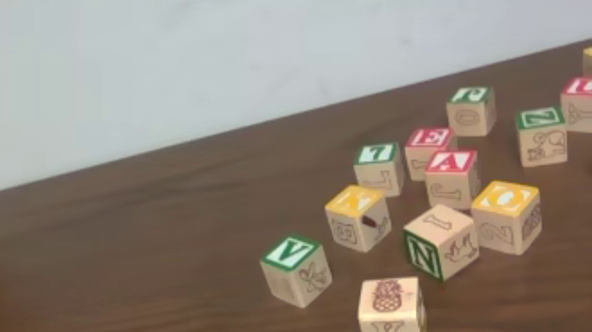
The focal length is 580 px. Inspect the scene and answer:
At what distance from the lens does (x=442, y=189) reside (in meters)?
0.40

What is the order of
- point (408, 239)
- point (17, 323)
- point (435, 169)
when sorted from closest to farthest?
point (408, 239) → point (435, 169) → point (17, 323)

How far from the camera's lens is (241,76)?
0.62 metres

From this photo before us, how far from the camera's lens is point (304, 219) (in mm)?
448

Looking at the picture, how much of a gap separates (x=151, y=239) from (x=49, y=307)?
9.8cm

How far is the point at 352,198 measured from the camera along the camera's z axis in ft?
1.30

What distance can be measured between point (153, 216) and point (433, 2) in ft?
1.08

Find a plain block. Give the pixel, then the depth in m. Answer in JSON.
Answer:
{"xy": [393, 311], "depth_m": 0.296}

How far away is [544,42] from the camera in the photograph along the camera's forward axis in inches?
23.23

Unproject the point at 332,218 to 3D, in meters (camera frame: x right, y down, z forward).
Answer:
(0.024, 0.036, 0.394)

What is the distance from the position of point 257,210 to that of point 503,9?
1.009 ft

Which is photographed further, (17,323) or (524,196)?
(17,323)

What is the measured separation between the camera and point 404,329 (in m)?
0.29

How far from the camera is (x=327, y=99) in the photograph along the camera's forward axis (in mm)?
625

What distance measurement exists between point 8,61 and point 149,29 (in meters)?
0.17

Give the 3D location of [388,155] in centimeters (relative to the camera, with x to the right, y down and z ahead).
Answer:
(6.7, -0.7, 43.6)

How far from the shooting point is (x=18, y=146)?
2.179 feet

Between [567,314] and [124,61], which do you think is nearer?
[567,314]
